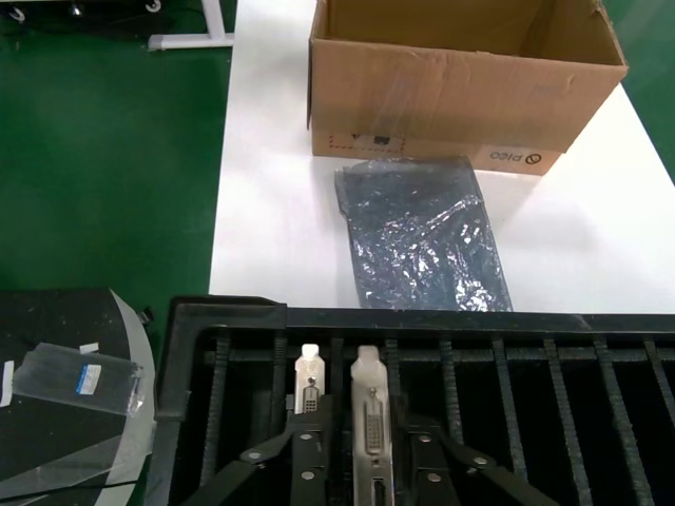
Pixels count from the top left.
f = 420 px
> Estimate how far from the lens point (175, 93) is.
1.491 metres.
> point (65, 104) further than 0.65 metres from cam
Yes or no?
Yes.
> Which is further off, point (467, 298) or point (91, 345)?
Point (91, 345).
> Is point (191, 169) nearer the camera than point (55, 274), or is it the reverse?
Point (55, 274).
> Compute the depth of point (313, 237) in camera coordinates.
0.478 metres.
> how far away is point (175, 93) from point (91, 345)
1.024 metres.
